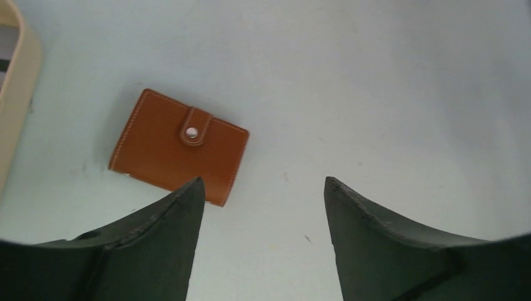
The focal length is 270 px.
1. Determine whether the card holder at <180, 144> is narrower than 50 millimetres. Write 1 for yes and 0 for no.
0
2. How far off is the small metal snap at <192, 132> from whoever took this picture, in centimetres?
~24.3 centimetres
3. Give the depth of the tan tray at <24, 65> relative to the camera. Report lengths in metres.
~0.198 metres
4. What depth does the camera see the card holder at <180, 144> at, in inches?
~9.5 inches
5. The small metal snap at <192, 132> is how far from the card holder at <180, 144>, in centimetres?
~1.6 centimetres
